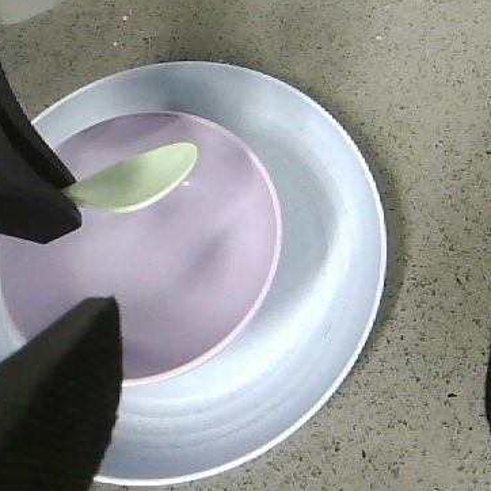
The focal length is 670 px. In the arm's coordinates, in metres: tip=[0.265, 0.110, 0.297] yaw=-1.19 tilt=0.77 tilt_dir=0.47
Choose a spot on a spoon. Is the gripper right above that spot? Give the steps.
Spoon: pixel (140, 181)
Going straight down, the gripper lands at: (342, 418)
Gap right in the image ≈ -0.085 m
Gap up in the image ≈ 0.093 m
Image right, in the arm's axes = (cos(yaw), sin(yaw)) = (cos(-1.19), sin(-1.19)) = (0.372, -0.928)
Image up, in the arm's axes = (-sin(yaw), cos(yaw)) = (0.928, 0.372)
Move = gap right · image right + gap up · image up = -0.085 · (0.372, -0.928) + 0.093 · (0.928, 0.372) = (0.055, 0.113) m
New position = tip + move = (0.265, 0.110) + (0.055, 0.113) = (0.320, 0.223) m
Length of the move = √(0.055² + 0.113²) = 0.126 m
Lined up (within 0.02 m)? 0.126 ≥ 0.02, so no
